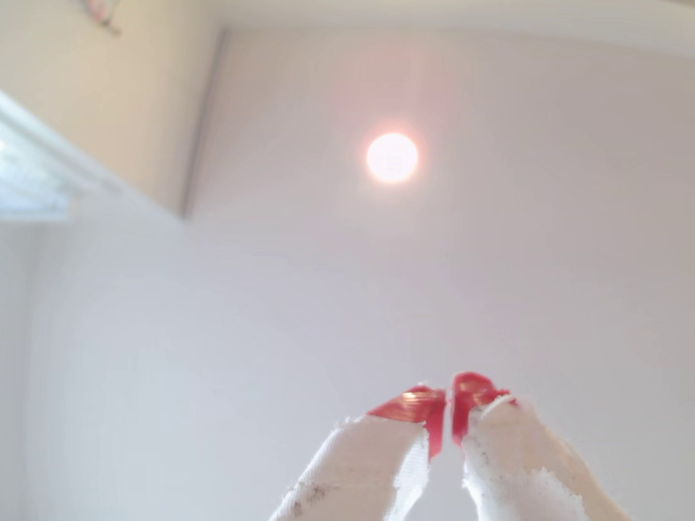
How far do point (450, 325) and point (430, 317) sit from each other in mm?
27

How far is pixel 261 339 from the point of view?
76.9 cm

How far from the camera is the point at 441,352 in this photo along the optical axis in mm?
727

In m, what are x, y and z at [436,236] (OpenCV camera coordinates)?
(0.111, -0.031, 0.749)

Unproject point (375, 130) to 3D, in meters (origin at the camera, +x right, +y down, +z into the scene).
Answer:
(0.036, -0.174, 0.784)

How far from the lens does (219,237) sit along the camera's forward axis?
800mm

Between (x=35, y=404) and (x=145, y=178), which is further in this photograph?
(x=35, y=404)

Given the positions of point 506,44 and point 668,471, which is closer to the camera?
point 668,471

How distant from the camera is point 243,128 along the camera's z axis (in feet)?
2.684

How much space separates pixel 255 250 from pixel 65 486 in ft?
1.698

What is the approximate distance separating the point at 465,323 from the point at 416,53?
0.381 m

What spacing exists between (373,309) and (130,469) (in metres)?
0.441

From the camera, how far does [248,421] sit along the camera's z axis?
0.757 metres

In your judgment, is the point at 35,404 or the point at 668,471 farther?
the point at 35,404

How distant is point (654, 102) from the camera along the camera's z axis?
0.722m

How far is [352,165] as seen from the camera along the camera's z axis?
782 mm

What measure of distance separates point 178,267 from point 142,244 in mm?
74

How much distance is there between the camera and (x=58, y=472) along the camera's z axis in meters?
0.804

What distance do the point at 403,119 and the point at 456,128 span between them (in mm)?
72

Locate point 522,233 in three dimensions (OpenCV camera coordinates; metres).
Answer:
(0.220, -0.035, 0.730)

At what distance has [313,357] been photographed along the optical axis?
75.3 cm
